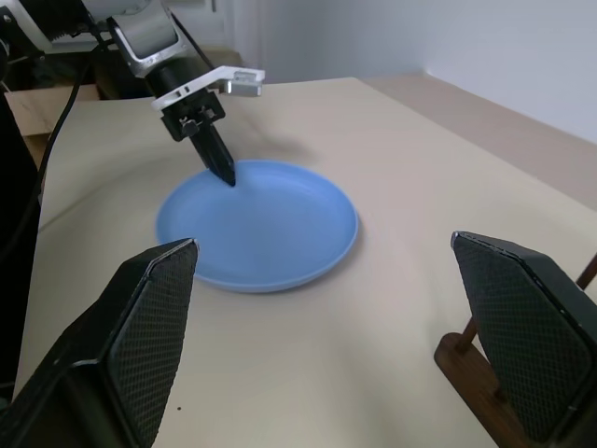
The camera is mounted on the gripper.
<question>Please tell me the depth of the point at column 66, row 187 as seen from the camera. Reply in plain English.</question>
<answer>41.0 centimetres from the camera.</answer>
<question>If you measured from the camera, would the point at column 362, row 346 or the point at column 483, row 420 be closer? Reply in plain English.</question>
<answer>The point at column 483, row 420 is the nearer one.</answer>
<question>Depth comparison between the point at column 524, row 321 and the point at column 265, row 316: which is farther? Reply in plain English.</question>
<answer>The point at column 265, row 316 is the more distant one.</answer>
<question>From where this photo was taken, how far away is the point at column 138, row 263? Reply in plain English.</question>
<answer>Approximately 7.4 centimetres.</answer>
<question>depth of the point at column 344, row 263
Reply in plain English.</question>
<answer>The point at column 344, row 263 sits about 32.9 centimetres away.</answer>
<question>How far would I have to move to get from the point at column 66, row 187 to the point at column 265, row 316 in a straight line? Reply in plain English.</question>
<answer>Around 29.0 centimetres.</answer>
